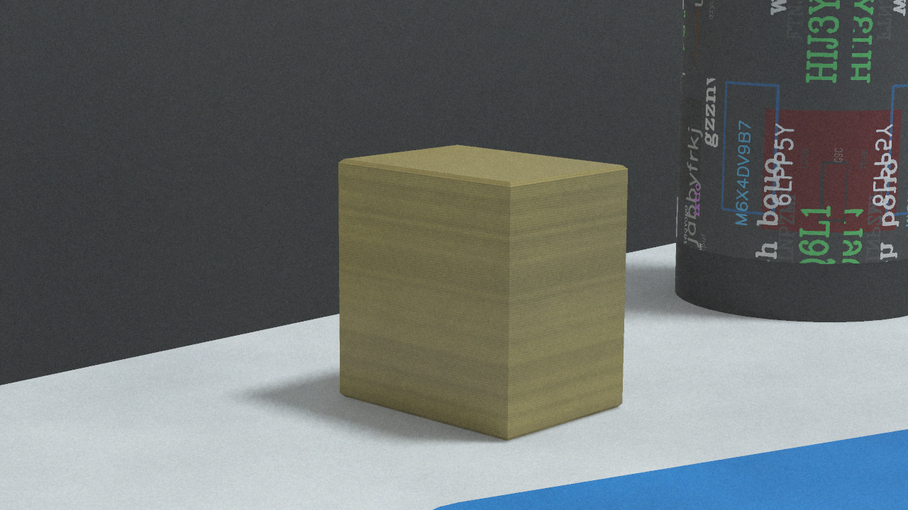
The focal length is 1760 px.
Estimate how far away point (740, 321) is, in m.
0.44
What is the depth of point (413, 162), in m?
0.36
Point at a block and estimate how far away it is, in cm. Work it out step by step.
Location: (482, 286)
Edge pixels: (339, 289), (624, 296)
Size in the image = √((624 - 339)² + (296 - 289)²) = 285 px
Physical size ≈ 5.9 cm
Depth = focal length · physical size / size in the image = 1760 · 5.9 / 285 = 36.4 cm
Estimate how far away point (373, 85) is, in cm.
68.5
